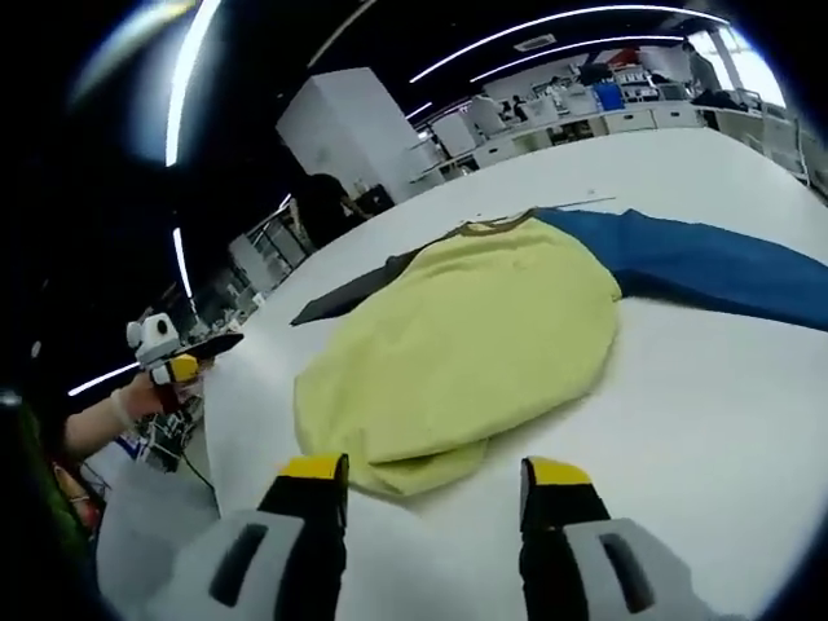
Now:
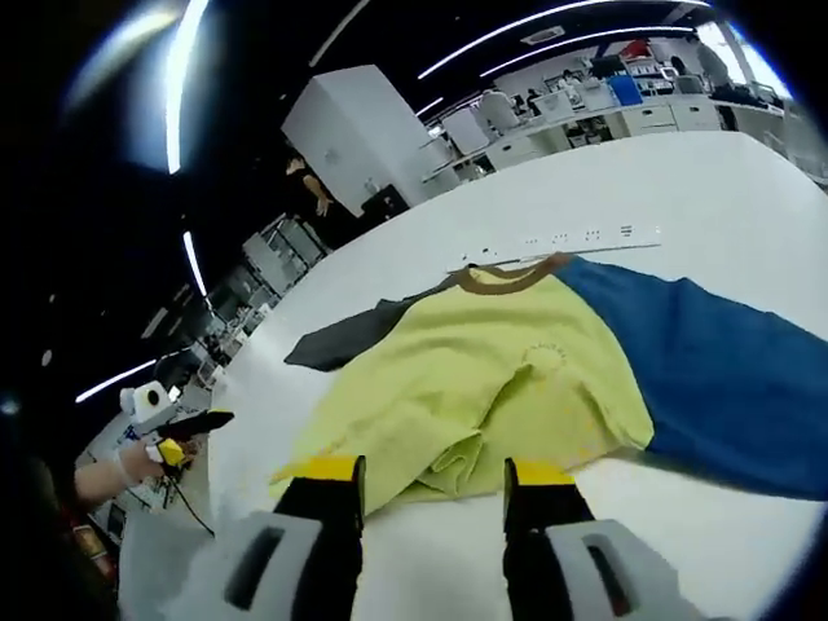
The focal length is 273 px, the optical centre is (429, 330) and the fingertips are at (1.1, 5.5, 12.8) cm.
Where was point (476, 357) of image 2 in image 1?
[473, 280]
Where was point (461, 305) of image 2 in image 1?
[461, 245]
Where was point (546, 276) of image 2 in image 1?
[529, 219]
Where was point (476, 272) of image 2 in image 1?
[473, 225]
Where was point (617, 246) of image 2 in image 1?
[583, 201]
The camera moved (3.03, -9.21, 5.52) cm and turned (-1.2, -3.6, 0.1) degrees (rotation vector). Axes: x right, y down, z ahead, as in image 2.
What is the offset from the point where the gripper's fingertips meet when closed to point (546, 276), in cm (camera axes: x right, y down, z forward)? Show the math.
Match in image 1: (529, 219)
Lens distortion: too large to triangulate
Depth by eye: about 23.8 cm
Right of the camera: about 11.0 cm
Down from the camera: about -5.1 cm
Offset = (right, down, depth) - fingertips = (11.0, -5.1, 23.8) - (1.1, 5.5, 12.8) = (9.9, -10.6, 11.0) cm
Between the fingers? no
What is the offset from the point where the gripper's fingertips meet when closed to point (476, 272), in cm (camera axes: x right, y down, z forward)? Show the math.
Match in image 1: (473, 225)
Lens distortion: too large to triangulate
Depth by eye: about 31.5 cm
Right of the camera: about 5.5 cm
Down from the camera: about -6.9 cm
Offset = (right, down, depth) - fingertips = (5.5, -6.9, 31.5) - (1.1, 5.5, 12.8) = (4.4, -12.4, 18.7) cm
Between the fingers? no
